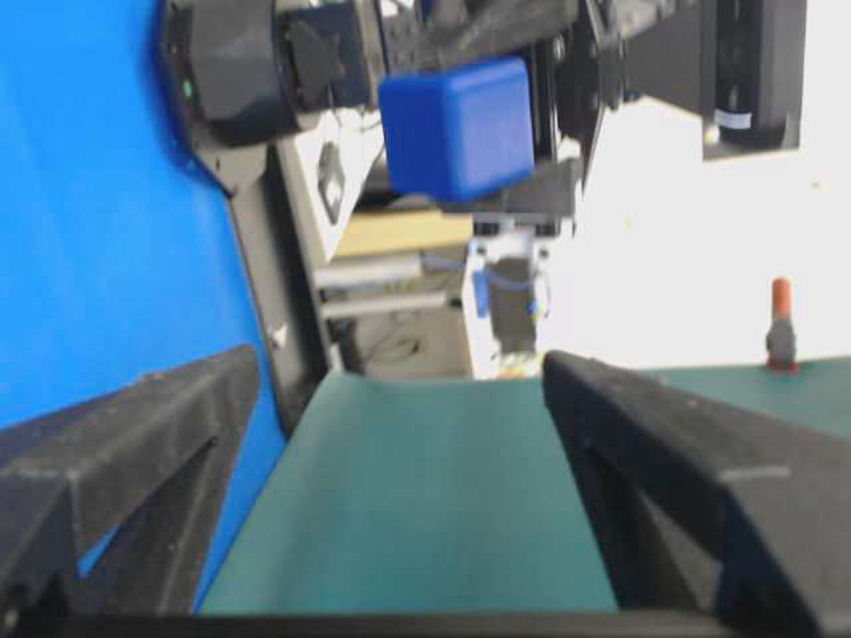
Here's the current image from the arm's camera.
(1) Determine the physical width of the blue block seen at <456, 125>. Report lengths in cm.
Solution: approximately 5 centimetres
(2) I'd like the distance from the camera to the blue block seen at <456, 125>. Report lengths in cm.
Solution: approximately 28 centimetres
